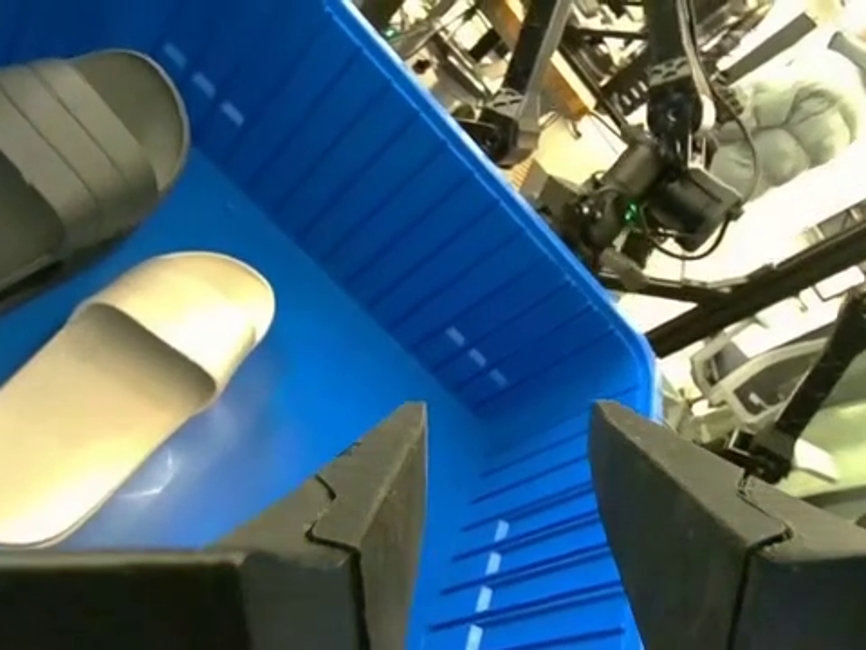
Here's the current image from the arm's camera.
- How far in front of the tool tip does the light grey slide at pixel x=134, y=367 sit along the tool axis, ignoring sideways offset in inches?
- 9.4 inches
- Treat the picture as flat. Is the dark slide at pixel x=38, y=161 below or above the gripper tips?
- Above
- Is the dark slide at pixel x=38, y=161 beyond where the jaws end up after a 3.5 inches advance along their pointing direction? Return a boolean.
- True
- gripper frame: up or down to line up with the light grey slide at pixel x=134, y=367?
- Down
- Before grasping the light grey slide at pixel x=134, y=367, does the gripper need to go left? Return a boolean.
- True
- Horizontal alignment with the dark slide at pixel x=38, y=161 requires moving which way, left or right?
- Left
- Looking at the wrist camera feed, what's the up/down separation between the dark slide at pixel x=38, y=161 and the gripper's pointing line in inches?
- 1.4 inches up
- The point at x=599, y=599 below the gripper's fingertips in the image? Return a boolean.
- True
